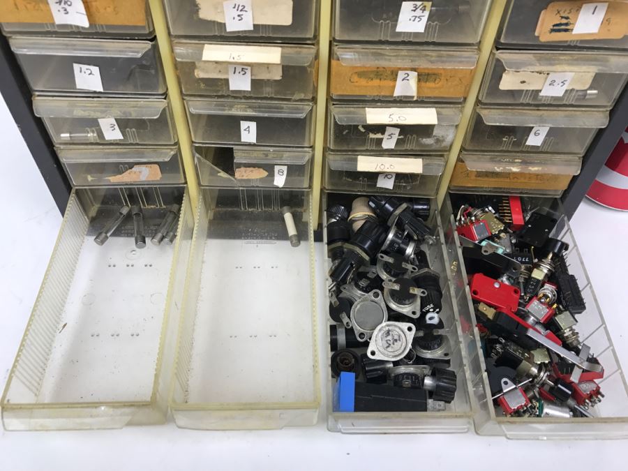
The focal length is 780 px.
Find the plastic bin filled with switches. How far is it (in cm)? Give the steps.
Position in the image: (391, 319)
Edge pixels: (375, 197), (406, 432)
Apparent span = sqrt((406 - 375)^2 + (432 - 197)^2) = 237 px
Physical span: about 17.1 cm
Depth = focal length * physical span / apparent span = 780 * 17.1 / 237 = 56.3 cm
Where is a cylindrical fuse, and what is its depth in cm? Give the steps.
Position in the image: (290, 226)
Edge pixels: (284, 206), (296, 246)
Apparent span = sqrt((296 - 284)^2 + (246 - 206)^2) = 42 px
Physical span: about 3.4 cm
Depth = focal length * physical span / apparent span = 780 * 3.4 / 42 = 63.1 cm
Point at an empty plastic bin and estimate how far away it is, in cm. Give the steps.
Position in the image: (248, 316)
Edge pixels: (241, 427), (256, 188)
Apparent span = sqrt((256 - 241)^2 + (427 - 188)^2) = 239 px
Physical span: about 17.7 cm
Depth = focal length * physical span / apparent span = 780 * 17.7 / 239 = 57.8 cm
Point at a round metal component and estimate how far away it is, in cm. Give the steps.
Position in the image: (391, 341)
Edge pixels: (368, 355), (414, 326)
Apparent span = sqrt((414 - 368)^2 + (355 - 326)^2) = 54 px
Physical span: about 3.8 cm
Depth = focal length * physical span / apparent span = 780 * 3.8 / 54 = 54.9 cm
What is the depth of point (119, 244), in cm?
61.6
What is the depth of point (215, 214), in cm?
63.8
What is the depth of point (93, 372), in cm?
54.5
